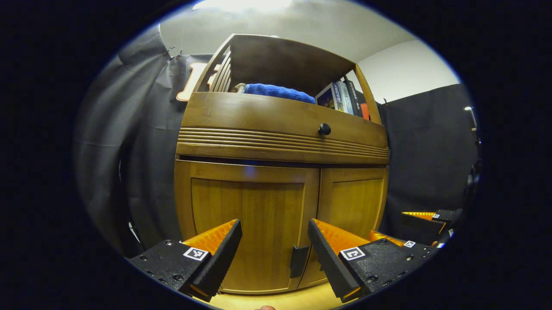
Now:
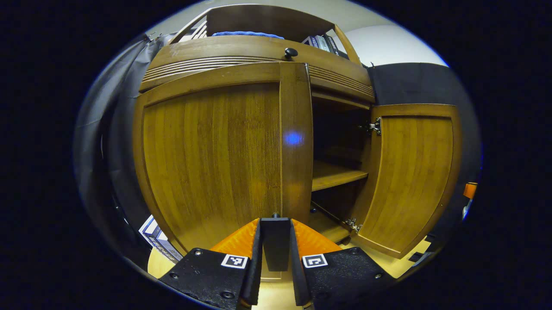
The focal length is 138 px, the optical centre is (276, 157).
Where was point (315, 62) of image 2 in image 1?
[343, 135]
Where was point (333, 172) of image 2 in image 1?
hidden
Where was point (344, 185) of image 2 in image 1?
hidden
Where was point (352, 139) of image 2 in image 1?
hidden
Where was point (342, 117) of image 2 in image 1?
hidden
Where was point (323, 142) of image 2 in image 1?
hidden
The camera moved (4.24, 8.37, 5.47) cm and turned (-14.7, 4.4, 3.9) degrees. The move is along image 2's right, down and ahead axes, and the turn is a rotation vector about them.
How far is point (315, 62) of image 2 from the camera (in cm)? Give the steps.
In image 1: (343, 135)
Lens distortion: too large to triangulate
Estimated depth ≈ 20.8 cm
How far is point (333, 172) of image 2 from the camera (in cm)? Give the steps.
In image 1: hidden, so can't triangulate
Estimated depth ≈ 36.6 cm
